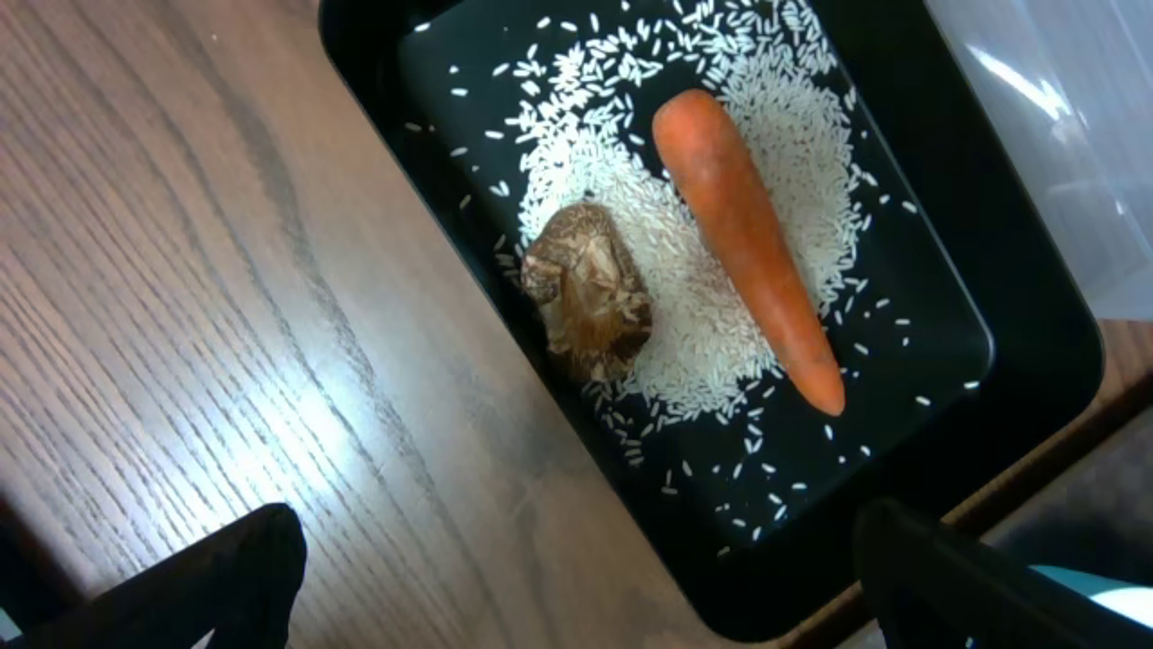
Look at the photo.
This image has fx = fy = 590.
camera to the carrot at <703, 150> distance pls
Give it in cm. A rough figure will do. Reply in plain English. Measured from the camera, the carrot at <703, 150> is 21 centimeters away.
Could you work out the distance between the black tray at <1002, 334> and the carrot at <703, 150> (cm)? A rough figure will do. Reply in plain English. The direct distance between the black tray at <1002, 334> and the carrot at <703, 150> works out to 16 centimeters.
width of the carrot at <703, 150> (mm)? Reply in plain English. The physical width of the carrot at <703, 150> comes out to 24 millimeters.
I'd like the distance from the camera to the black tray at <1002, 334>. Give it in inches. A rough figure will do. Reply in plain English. The black tray at <1002, 334> appears at a camera distance of 10 inches.
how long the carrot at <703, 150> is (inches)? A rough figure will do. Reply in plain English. In real life, the carrot at <703, 150> is about 5 inches long.
